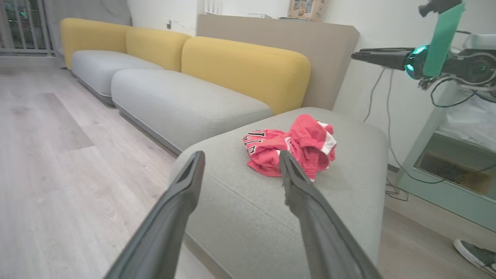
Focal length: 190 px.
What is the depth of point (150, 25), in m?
2.52
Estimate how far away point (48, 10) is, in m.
2.30
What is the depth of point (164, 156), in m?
1.08
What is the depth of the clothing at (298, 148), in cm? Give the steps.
True size ≈ 20.6 cm
Edge pixels: (250, 157), (336, 142)
Size in pixels = √((336 - 250)² + (157 - 142)²) = 87 px
Depth = focal length · true size / size in pixels = 190 · 20.6 / 87 = 45.0 cm
